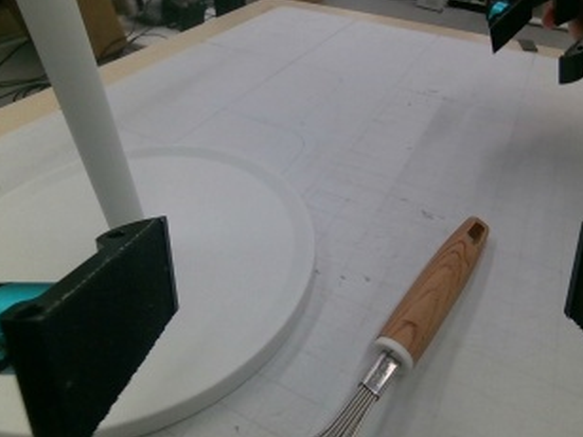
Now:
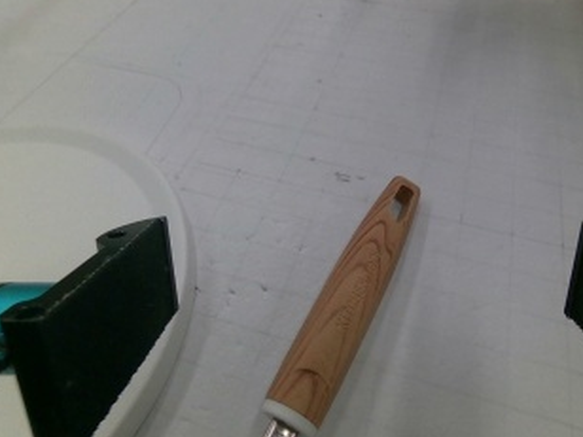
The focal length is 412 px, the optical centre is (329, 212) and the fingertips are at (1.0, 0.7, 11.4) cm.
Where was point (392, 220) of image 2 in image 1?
[469, 242]
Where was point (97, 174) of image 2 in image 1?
[249, 186]
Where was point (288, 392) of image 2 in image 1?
[397, 332]
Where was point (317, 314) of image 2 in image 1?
[414, 292]
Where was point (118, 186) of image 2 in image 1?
[264, 196]
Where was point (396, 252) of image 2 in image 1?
[471, 265]
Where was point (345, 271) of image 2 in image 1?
[435, 267]
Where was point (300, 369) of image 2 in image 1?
[404, 320]
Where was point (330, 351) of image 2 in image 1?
[426, 314]
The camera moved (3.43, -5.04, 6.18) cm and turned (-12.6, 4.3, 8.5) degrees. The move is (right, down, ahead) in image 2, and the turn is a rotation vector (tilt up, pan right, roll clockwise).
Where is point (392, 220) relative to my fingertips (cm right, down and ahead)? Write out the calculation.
Match in image 1: (469, 242)
Lens distortion: small
With the camera's turn undone = (469, 242) rotated by (12.6, -4.3, -8.5) degrees = (433, 133)
Shift in y = 133 − 220 = -87 px
Pixels from centre = 133 − 212 = -79 px
Depth = (focal length × move down − pixels from centre × move ahead) / shift = (412 × (-5.04) − (-79) × 6.18) / (-87) = (-2076.48 − (-488.22)) / (-87) = -1588.26 / (-87) = 18.3 cm
Right of the camera = (x − centre x) × depth / focal length = (392 − 329) × 18.3 / 412 = 2.8 cm
Down from the camera = (y − centre y) × depth / focal length = (220 − 212) × 18.3 / 412 = 0.4 cm
From the fingertips = (right, down, depth) − fingertips = (2.8, 0.4, 18.3) − (1.0, 0.7, 11.4) = (1.8, -0.3, 6.9) cm
Is that point where the fingertips would close? no
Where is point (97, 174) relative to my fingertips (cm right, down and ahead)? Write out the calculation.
Match in image 1: (249, 186)
Lens distortion: small
With the camera's turn undone = (249, 186) rotated by (12.6, -4.3, -8.5) degrees = (203, 107)
Shift in x = 203 − 97 = 106 px
Pixels from centre = 203 − 329 = -126 px
Depth = (focal length × move right − pixels from centre × move ahead) / shift = (412 × 3.43 − (-126) × 6.18) / 106 = (1413.16 − (-778.68)) / 106 = 2191.84 / 106 = 20.7 cm
Right of the camera = (x − centre x) × depth / focal length = (97 − 329) × 20.7 / 412 = -11.7 cm
Down from the camera = (y − centre y) × depth / focal length = (174 − 212) × 20.7 / 412 = -1.9 cm
From the fingertips = (right, down, depth) − fingertips = (-11.7, -1.9, 20.7) − (1.0, 0.7, 11.4) = (-12.7, -2.6, 9.3) cm
Is that point where the fingertips would close? no
